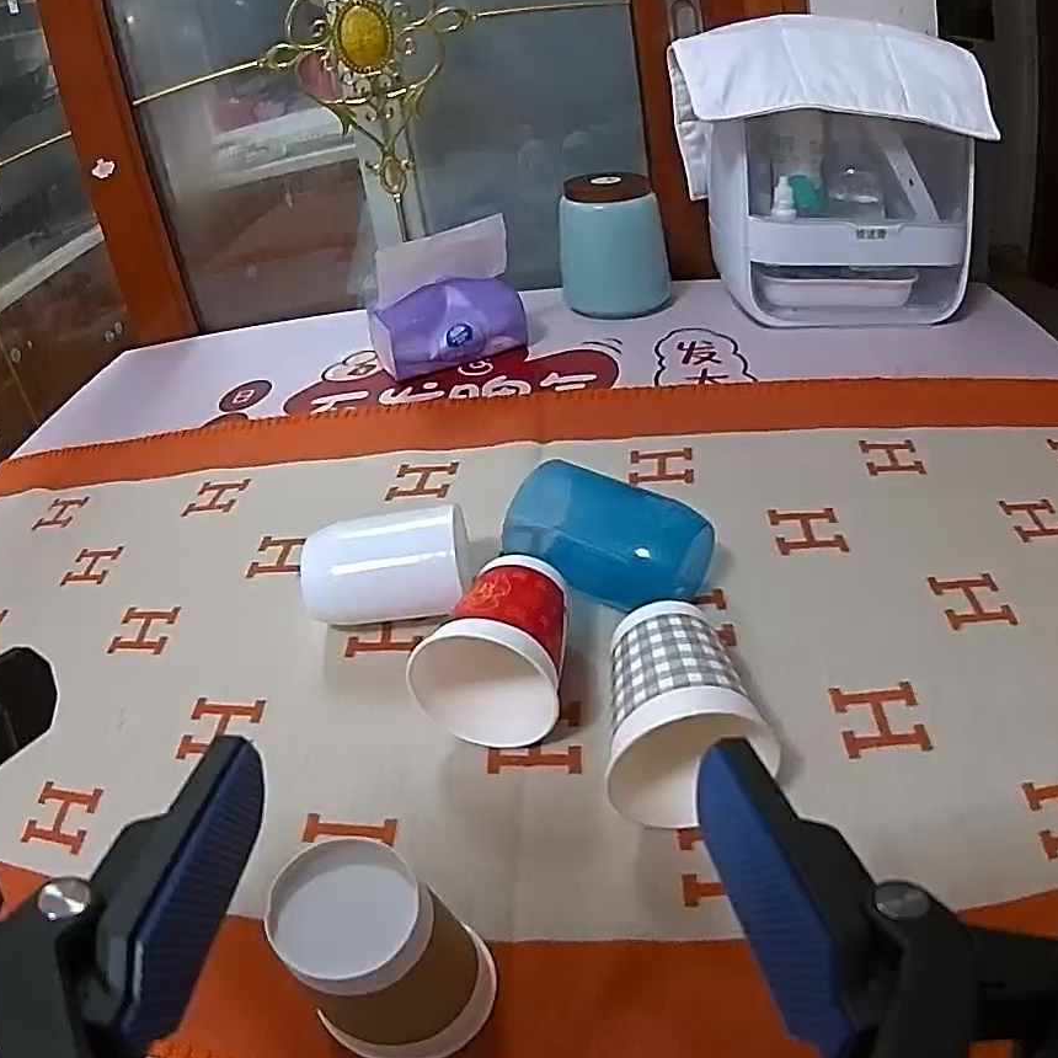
When a scanner sweeps this picture from top to bottom, does it reach the red paper cup @ (485, 669) later than the brown paper cup @ (396, 974)?
No
Would a student be correct in claiming the camera is closer to the brown paper cup @ (396, 974) than to the white cup @ (396, 564)?
Yes
Of the statements the brown paper cup @ (396, 974) is nearer or the red paper cup @ (485, 669) is nearer, regarding closeness to the lens, which one holds?
The brown paper cup is nearer
If the robot must leave behind whichever item appears nearer the top of the photo, which of the blue cup @ (629, 548) or the brown paper cup @ (396, 974) does it take?
The brown paper cup
If a robot asked for the rightmost of the grey checked paper cup @ (676, 687) and the white cup @ (396, 564) picked the grey checked paper cup @ (676, 687), did it make a mistake?
No
